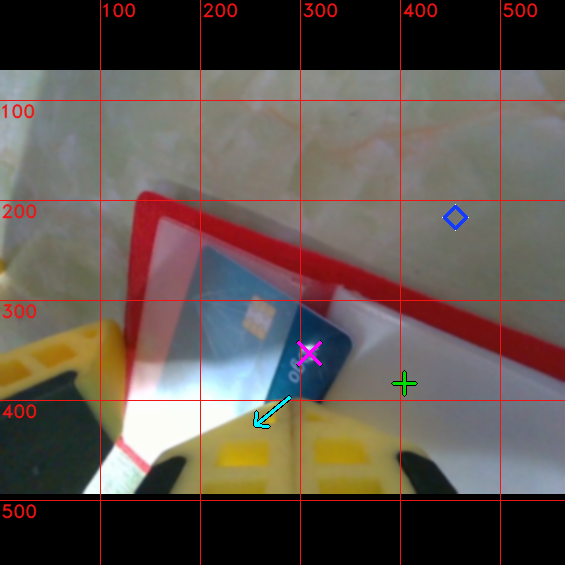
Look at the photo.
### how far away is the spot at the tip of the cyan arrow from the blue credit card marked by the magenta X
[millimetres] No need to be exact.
~27 millimeters.

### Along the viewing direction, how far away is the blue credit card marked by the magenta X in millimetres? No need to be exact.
~96 millimeters.

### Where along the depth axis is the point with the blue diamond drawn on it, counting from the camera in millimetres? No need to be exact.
~81 millimeters.

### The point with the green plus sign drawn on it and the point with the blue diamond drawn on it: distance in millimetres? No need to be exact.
~44 millimeters.

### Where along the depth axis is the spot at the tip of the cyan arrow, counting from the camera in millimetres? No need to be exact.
~76 millimeters.

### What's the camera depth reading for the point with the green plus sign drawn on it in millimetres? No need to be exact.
~90 millimeters.

